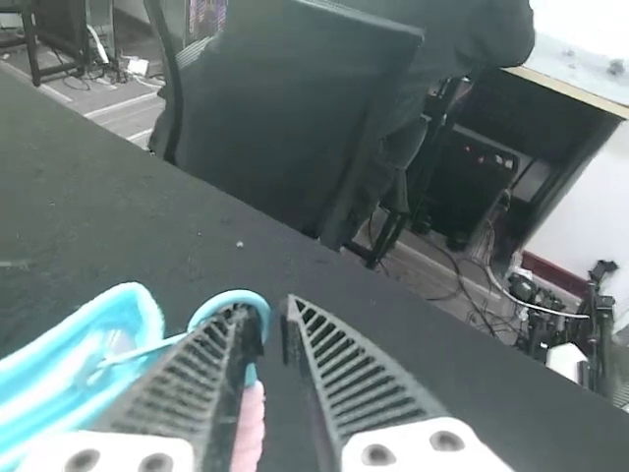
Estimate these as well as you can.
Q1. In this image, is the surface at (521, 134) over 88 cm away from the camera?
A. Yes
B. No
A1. A

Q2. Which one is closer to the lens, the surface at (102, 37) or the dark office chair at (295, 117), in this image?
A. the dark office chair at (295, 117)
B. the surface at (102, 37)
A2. A

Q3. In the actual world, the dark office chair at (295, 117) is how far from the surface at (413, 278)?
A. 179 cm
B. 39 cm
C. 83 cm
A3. C

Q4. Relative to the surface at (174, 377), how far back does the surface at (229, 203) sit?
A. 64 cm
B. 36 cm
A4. B

